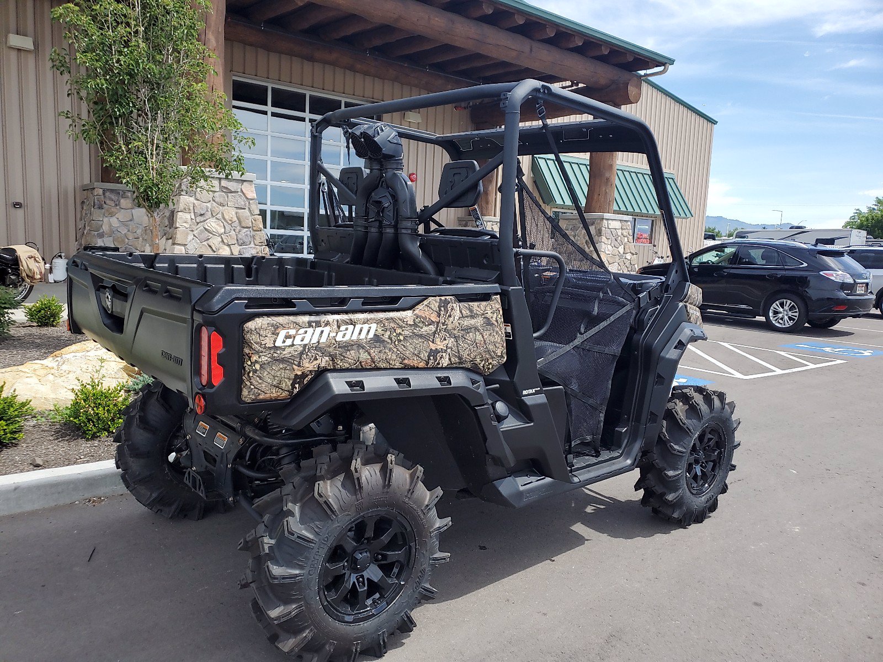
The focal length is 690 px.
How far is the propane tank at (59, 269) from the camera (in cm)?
926.6
